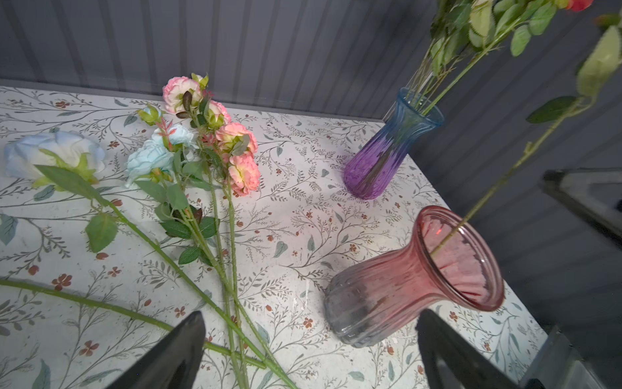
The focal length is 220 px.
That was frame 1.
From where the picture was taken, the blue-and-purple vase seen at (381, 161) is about 467mm away.
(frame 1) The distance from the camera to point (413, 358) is 361mm.
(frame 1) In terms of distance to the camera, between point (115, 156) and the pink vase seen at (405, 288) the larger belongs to point (115, 156).
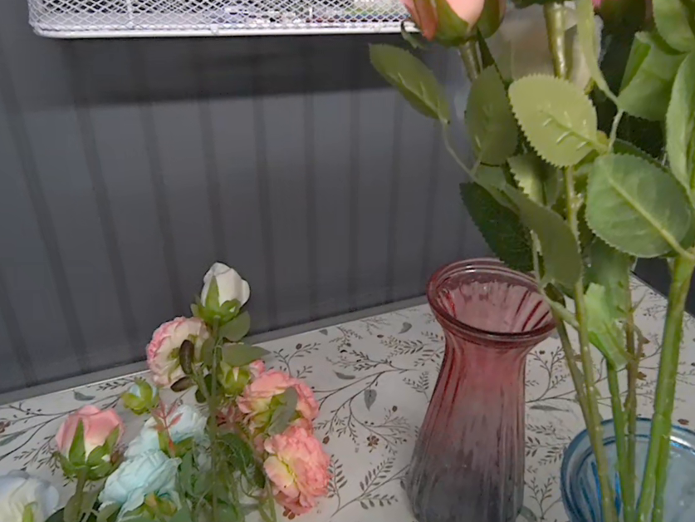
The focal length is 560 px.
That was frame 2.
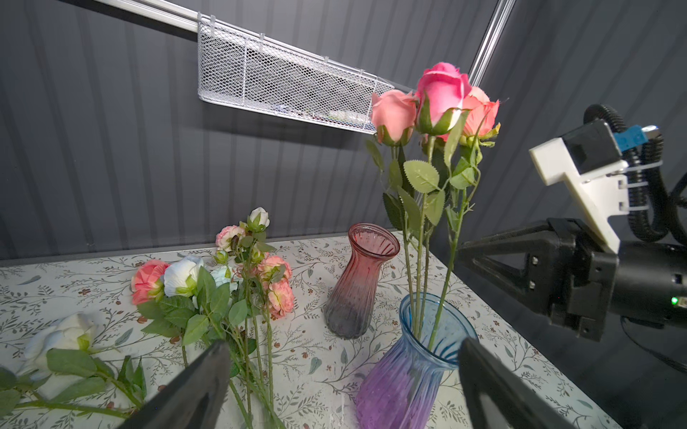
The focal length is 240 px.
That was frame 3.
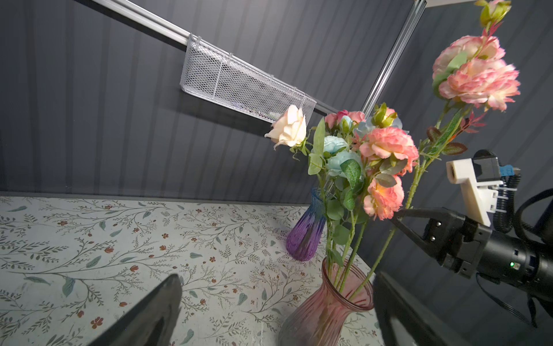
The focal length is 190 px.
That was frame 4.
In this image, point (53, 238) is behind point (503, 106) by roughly 186mm.
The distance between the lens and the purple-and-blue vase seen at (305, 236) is 630mm.
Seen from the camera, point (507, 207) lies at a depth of 250mm.
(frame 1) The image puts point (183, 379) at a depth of 80mm.
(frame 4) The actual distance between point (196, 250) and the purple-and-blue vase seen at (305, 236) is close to 328mm.
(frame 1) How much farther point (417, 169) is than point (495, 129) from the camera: 118mm.
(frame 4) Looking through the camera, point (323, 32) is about 662mm away.
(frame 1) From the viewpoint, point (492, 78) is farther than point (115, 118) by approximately 208mm.
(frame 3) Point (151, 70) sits 447mm from the camera.
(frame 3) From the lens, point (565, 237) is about 198mm away.
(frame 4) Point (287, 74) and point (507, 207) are 616mm apart.
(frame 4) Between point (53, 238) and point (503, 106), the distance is 789mm.
